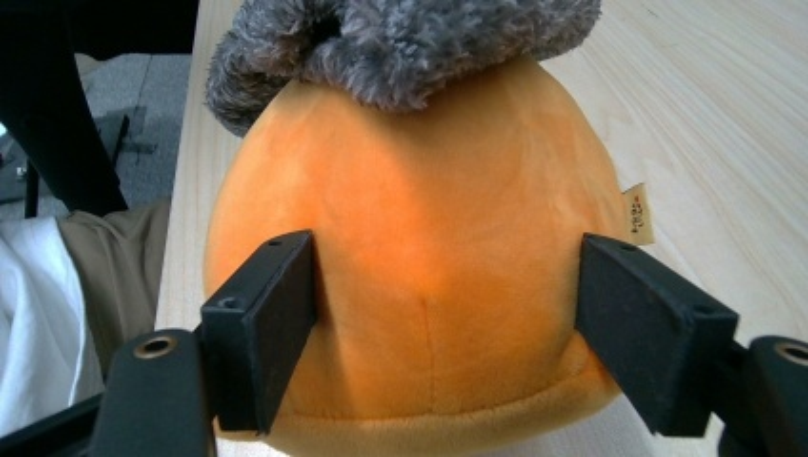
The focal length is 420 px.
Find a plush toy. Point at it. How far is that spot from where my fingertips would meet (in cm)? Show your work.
Where the fingertips would meet: at (436, 252), depth: about 11.2 cm
Plush toy: at (422, 151), depth: about 8.6 cm
Forward = object depth - fingertip depth = 8.6 - 11.2 = -2.6 cm
Right of the fingertips: about -0.5 cm
Down from the fingertips: about -2.3 cm
Distance = sqrt(forward^2 + right^2 + down^2) = sqrt((-2.6)^2 + (-0.5)^2 + (-2.3)^2) = 3.5 cm
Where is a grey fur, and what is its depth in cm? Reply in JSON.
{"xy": [382, 48], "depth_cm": 8.1}
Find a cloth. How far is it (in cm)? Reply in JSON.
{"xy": [48, 360], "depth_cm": 22.3}
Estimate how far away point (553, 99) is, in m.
0.098
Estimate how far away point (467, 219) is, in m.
0.086
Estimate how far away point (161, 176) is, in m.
1.144
